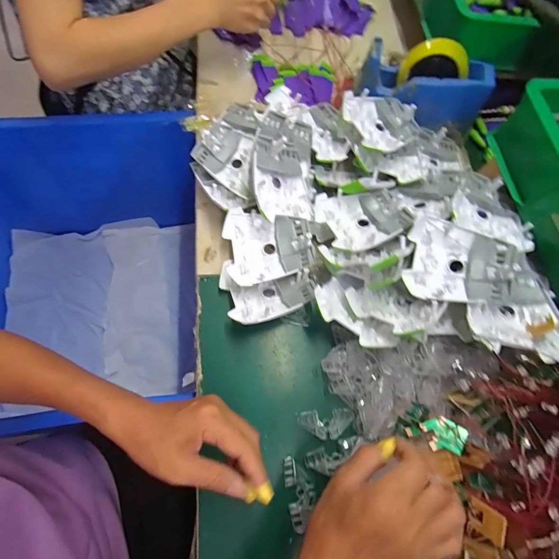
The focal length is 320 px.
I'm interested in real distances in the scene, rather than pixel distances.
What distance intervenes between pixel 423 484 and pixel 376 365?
5.22 inches

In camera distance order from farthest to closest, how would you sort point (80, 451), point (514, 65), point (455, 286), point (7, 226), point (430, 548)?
point (7, 226), point (514, 65), point (80, 451), point (455, 286), point (430, 548)

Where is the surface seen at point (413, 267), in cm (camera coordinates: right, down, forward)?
(15.4, -1.4, 36.5)

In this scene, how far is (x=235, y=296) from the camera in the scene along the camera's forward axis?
39.4 cm

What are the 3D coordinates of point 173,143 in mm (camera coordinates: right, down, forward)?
(-197, -252, 592)

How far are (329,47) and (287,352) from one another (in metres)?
0.575

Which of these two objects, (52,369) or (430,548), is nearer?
(430,548)

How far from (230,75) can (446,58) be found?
33.2 centimetres

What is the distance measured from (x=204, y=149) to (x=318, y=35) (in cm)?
37.0

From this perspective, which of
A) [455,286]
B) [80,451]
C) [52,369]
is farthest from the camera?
[80,451]

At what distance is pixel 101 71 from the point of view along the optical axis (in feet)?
1.434

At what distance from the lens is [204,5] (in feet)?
1.453

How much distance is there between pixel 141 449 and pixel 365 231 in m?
0.330

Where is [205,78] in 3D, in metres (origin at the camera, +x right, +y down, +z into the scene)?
(-0.124, -0.337, 0.536)

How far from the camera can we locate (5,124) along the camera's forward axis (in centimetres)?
52.3

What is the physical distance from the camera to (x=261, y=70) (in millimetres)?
550

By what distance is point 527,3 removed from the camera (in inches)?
18.73

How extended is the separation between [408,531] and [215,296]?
29.5cm

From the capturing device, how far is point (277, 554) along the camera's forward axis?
0.316 m

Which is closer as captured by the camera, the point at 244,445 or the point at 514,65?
the point at 244,445

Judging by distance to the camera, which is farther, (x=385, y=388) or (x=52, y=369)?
(x=385, y=388)

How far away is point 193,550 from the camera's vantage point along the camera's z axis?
0.322 meters

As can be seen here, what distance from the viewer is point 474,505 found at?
10.62 inches
